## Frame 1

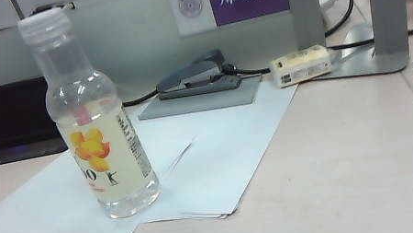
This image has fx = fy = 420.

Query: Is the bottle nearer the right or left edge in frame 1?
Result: left
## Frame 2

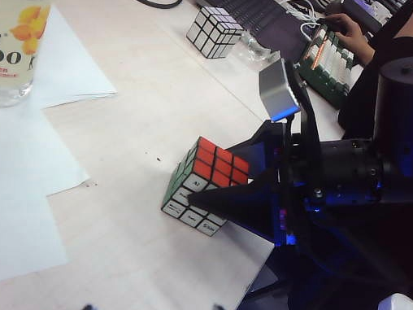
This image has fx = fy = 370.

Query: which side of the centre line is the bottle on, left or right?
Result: left
